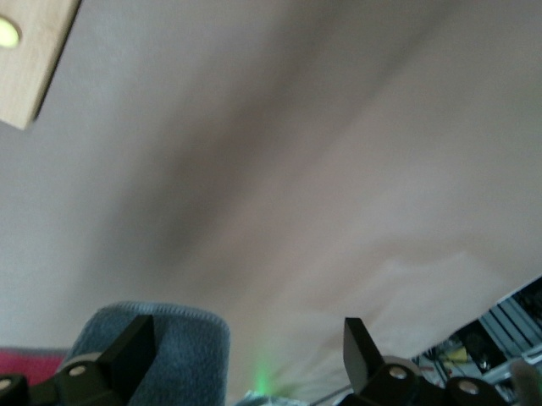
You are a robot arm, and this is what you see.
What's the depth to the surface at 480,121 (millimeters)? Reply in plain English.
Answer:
The estimated depth of the surface at 480,121 from the camera is 422 mm.
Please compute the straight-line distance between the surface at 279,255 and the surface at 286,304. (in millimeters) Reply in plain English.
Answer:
The Euclidean distance from the surface at 279,255 to the surface at 286,304 measures 125 mm.
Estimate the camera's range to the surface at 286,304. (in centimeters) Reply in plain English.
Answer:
From the viewpoint of this photo, the surface at 286,304 is 59.3 cm away.
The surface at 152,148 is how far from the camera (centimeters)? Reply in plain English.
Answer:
The surface at 152,148 appears at a camera distance of 38.6 cm.
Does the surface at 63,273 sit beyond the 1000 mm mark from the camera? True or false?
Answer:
false
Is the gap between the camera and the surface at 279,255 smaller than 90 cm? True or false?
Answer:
true
